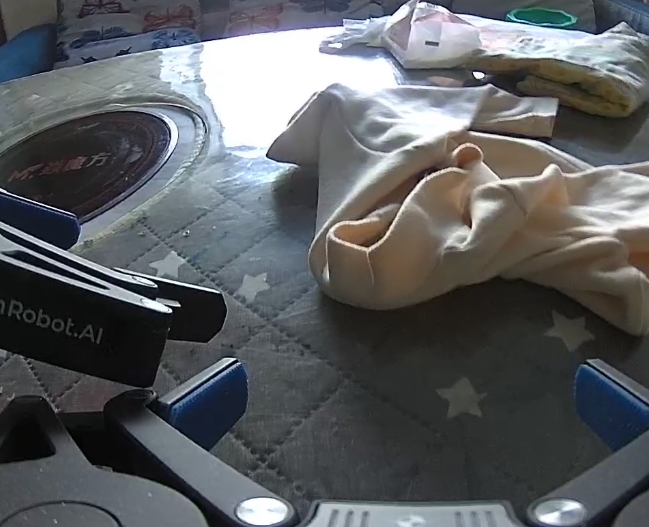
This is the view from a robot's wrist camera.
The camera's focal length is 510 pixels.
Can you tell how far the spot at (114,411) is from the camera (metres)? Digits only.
0.085
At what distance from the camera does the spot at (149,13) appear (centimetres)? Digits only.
169.0
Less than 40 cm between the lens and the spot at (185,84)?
No
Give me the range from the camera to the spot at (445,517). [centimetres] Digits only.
5.5
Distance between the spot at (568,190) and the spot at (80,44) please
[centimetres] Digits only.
192.2
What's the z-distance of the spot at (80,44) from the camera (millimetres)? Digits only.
1655
